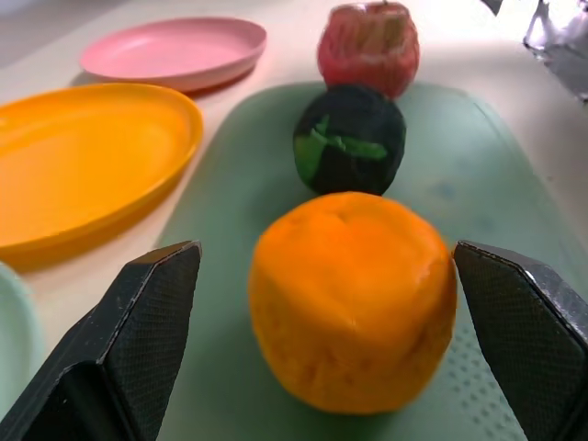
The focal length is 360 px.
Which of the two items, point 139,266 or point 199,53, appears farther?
point 199,53

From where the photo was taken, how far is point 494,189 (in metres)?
0.208

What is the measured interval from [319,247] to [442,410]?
73 millimetres

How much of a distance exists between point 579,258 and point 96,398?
7.89 inches

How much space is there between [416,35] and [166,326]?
26.0 cm

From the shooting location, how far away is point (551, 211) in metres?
0.193

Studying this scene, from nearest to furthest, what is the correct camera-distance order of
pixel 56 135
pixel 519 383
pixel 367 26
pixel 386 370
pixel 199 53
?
pixel 519 383, pixel 386 370, pixel 367 26, pixel 56 135, pixel 199 53

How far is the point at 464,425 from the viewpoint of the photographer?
11.8 cm

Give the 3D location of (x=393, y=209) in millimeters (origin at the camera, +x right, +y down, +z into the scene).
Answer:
(32, -4, 116)

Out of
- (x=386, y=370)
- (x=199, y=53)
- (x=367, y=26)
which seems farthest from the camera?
(x=199, y=53)

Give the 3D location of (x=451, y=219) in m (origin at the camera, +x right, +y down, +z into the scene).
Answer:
(0.084, -0.002, 0.192)

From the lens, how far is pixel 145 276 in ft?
0.236

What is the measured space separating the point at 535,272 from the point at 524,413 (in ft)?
0.093

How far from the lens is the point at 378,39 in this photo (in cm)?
24.0

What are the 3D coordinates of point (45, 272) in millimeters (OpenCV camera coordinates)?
(-128, 25, 184)

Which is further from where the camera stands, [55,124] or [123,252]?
[55,124]

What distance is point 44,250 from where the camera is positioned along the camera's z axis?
0.186m

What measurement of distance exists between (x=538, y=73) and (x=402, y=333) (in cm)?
34.6

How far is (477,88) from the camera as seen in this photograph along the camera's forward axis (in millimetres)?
306

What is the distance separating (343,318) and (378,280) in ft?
0.046

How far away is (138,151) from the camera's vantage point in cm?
25.8

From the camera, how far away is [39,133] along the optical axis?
28.2cm
